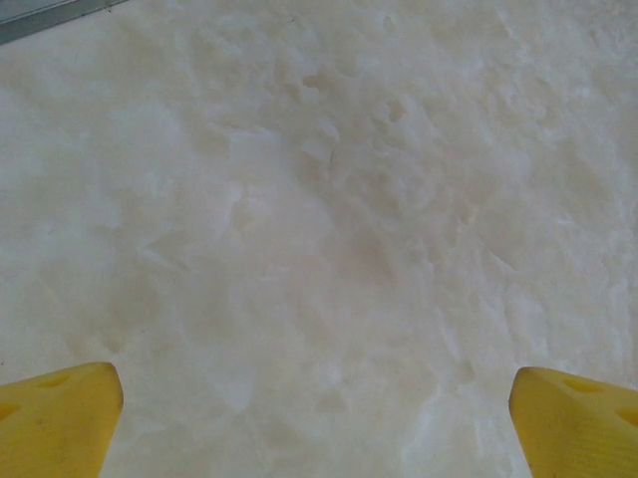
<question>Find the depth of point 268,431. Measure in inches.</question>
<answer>6.6 in.</answer>
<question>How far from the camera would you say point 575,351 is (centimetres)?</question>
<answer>23.7 cm.</answer>
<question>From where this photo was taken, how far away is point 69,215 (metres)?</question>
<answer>0.154 m.</answer>
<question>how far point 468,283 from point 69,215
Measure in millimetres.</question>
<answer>196 mm.</answer>
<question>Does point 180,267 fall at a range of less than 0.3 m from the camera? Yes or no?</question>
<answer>Yes.</answer>
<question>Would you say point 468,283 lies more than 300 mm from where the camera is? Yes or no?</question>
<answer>No.</answer>
